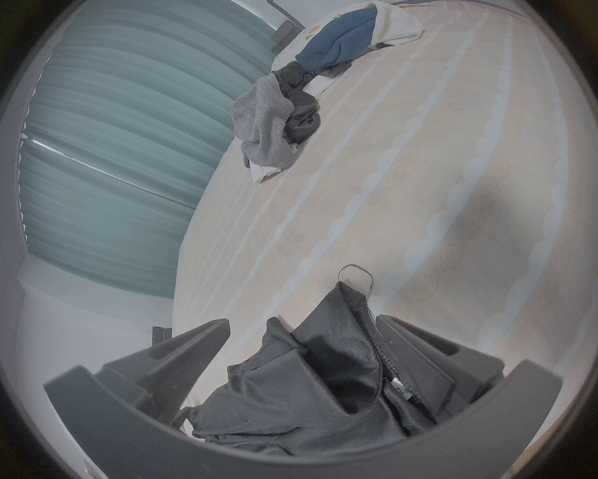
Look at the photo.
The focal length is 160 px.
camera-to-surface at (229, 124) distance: 106.5 cm
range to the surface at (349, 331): 11.4 cm
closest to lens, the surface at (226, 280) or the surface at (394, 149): the surface at (394, 149)
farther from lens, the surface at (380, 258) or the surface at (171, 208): the surface at (171, 208)
